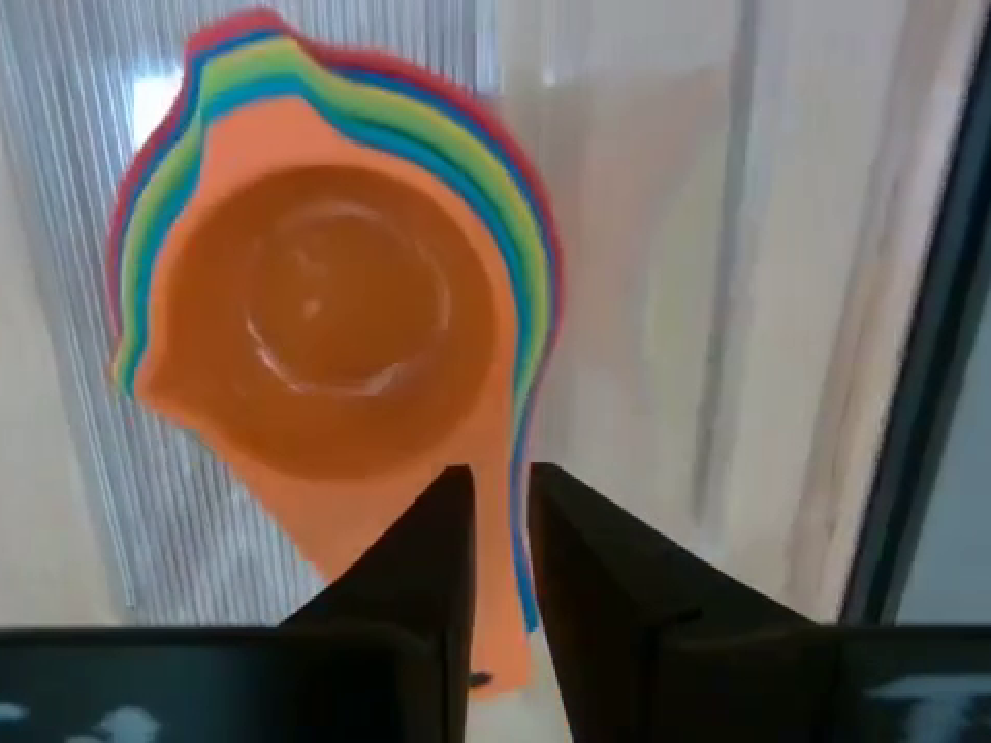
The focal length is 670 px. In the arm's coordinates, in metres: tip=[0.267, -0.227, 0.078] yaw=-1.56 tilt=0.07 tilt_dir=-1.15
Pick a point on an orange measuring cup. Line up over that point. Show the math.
Orange measuring cup: pixel (329, 362)
Where the gripper would land: (488, 460)
Error right in the picture ≈ -0.030 m
Error up in the picture ≈ 0.013 m
Picture right, in the arm's axes = (cos(yaw), sin(yaw)) = (cos(-1.56), sin(-1.56)) = (0.011, -1.000)
Picture up, in the arm's axes = (-sin(yaw), cos(yaw)) = (1.000, 0.011)
Move = error right * picture right + error up * picture up = -0.030 * (0.011, -1.000) + 0.013 * (1.000, 0.011) = (0.013, 0.030) m
Target = tip + move = (0.267, -0.227) + (0.013, 0.030) = (0.280, -0.197) m
Length of the move = sqrt(0.013^2 + 0.030^2) = 0.033 m
Lined up to begin with (within 0.02 m)? 0.033 >= 0.02, so no
